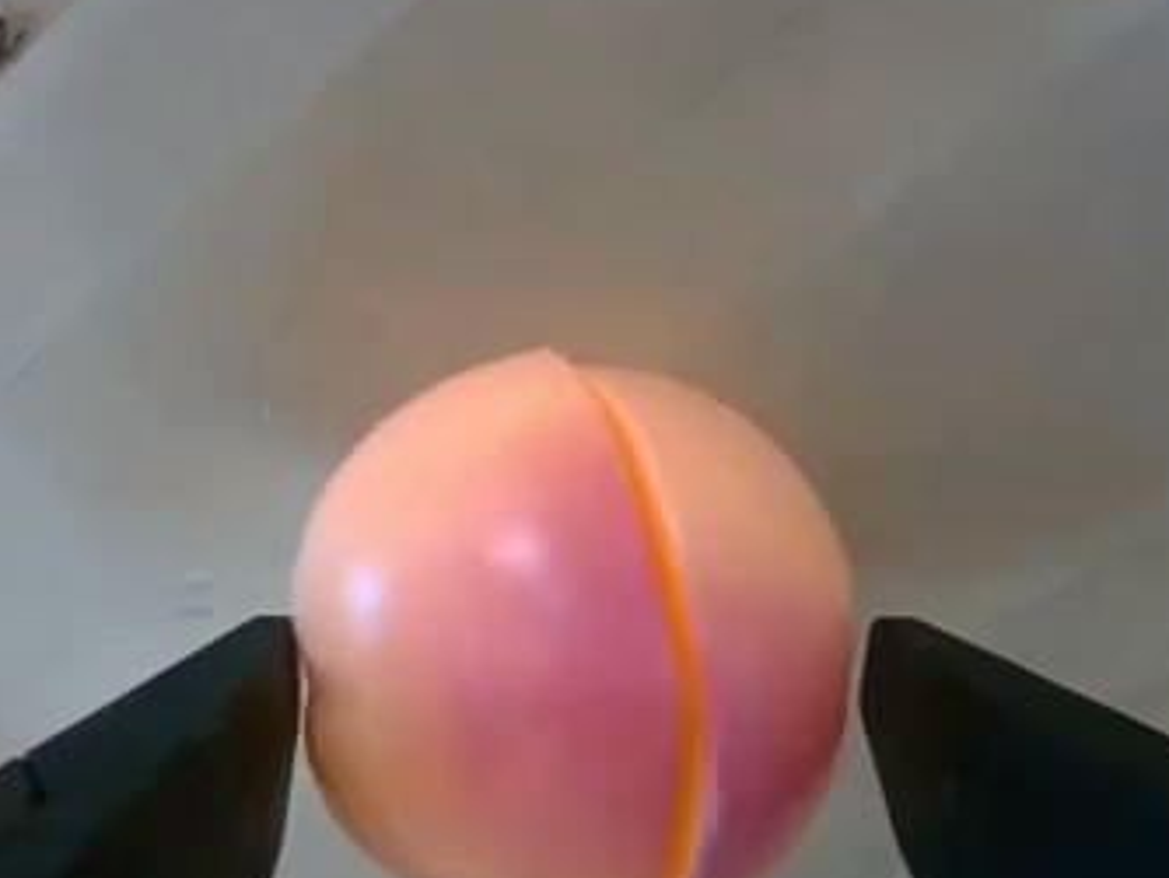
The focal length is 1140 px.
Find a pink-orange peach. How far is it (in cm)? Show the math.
Location: (575, 571)
Opposite edges: (302, 643), (852, 643)
Span in pixels = 852 - 302 = 550 px
Real span ≈ 4.9 cm
Distance = focal length * real span / span in pixels = 1140 * 4.9 / 550 = 10.2 cm
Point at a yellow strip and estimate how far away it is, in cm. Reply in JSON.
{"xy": [659, 533], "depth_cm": 9.4}
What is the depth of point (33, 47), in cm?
12.1
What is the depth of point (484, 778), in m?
0.096
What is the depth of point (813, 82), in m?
0.116
